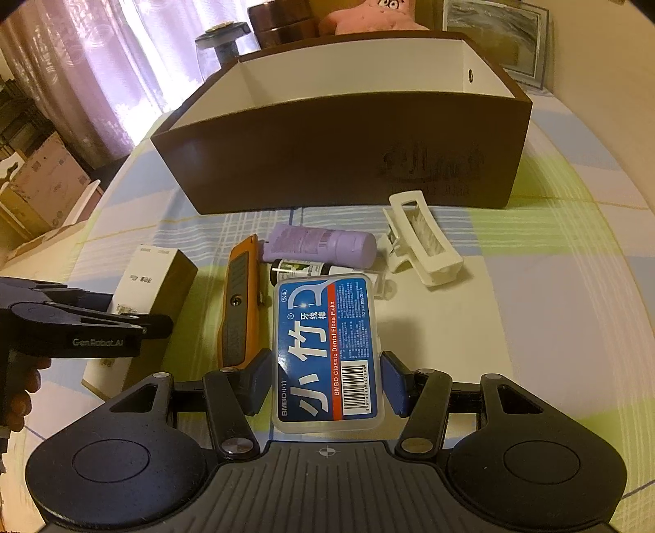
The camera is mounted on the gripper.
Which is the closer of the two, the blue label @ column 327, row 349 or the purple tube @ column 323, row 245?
The blue label.
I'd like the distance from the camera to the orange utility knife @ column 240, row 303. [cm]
23.9 centimeters.
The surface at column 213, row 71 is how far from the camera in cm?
45.3 centimeters.
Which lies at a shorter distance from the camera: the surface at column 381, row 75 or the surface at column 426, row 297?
The surface at column 426, row 297.
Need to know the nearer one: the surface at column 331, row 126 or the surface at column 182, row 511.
The surface at column 182, row 511.
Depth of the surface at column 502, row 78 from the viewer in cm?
20.3 centimeters.
